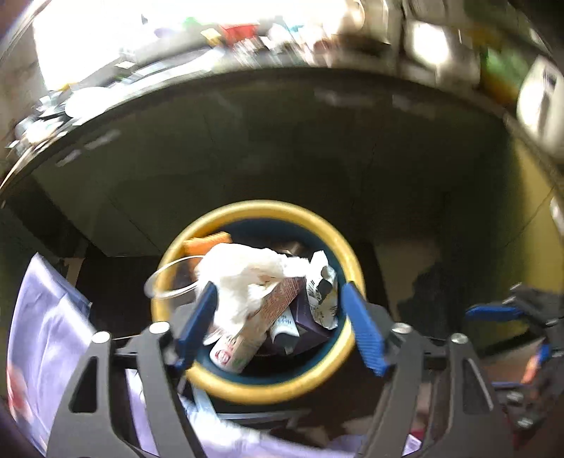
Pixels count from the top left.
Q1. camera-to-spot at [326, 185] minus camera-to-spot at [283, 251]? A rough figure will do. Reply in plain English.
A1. 33 centimetres, approximately.

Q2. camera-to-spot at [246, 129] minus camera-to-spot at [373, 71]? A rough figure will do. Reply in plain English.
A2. 12 centimetres, approximately.

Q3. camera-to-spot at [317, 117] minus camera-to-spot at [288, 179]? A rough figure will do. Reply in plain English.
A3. -16 centimetres, approximately.

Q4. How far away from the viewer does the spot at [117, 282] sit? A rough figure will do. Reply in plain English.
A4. Roughly 88 centimetres.

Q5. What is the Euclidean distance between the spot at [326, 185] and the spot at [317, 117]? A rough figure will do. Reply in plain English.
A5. That's roughly 22 centimetres.

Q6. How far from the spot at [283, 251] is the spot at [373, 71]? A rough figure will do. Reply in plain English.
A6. Close to 41 centimetres.

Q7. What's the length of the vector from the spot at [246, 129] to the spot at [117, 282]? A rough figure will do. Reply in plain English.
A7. I get 101 centimetres.

